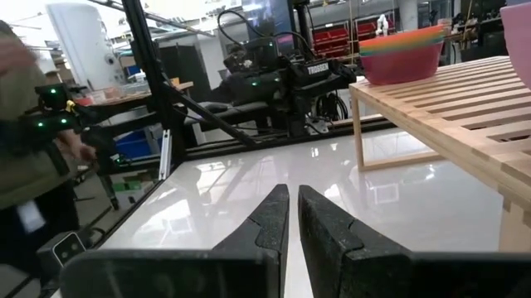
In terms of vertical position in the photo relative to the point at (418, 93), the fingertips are further down.
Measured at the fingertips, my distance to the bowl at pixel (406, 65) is 0.37 meters.
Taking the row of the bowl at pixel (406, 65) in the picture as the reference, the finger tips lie below it.
